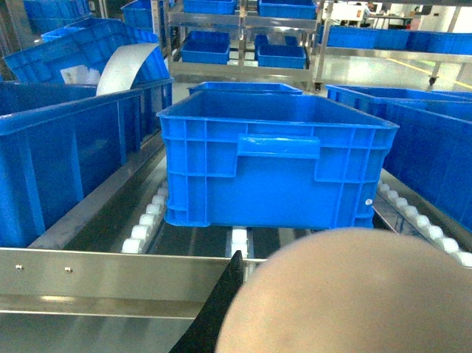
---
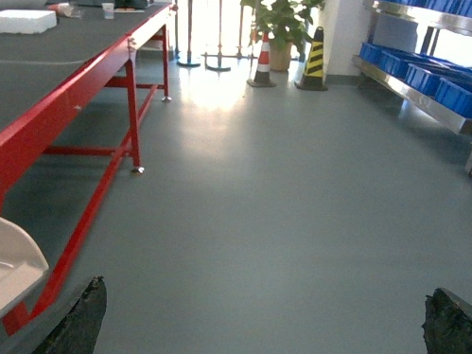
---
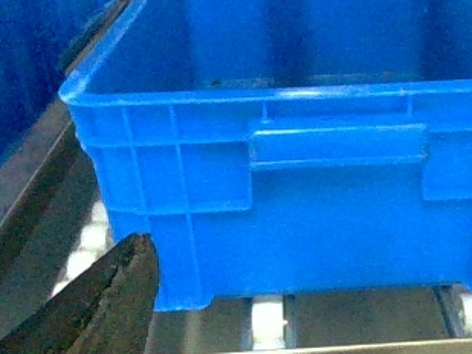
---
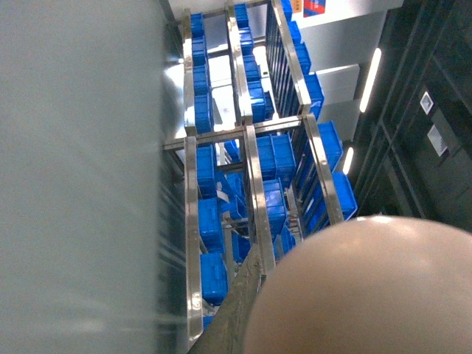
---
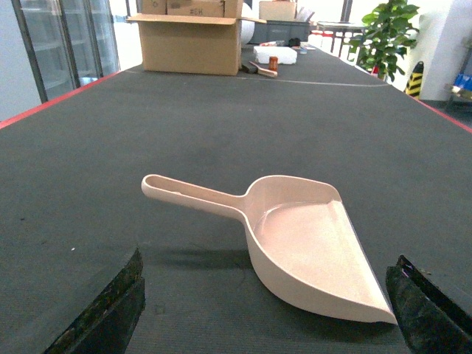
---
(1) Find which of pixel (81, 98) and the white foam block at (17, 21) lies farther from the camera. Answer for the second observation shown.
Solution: The white foam block at (17, 21).
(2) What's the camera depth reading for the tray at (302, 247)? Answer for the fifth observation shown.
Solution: 39.3cm.
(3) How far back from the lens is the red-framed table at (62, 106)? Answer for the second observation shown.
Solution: 104.1cm.
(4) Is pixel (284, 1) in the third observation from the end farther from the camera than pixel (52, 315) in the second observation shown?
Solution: Yes.
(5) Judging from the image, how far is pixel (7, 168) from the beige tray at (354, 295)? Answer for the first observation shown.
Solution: 37.0cm.
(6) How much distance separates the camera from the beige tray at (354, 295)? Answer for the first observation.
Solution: 6.6cm.
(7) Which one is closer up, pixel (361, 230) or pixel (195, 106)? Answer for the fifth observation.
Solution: Pixel (361, 230).
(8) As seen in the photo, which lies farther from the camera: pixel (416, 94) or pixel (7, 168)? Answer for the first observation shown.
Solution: Pixel (416, 94).
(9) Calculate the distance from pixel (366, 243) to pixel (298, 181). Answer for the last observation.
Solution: 13.4cm.
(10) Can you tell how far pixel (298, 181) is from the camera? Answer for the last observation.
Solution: 46.8cm.
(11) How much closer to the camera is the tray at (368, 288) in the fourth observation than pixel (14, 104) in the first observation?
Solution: 64.5cm.
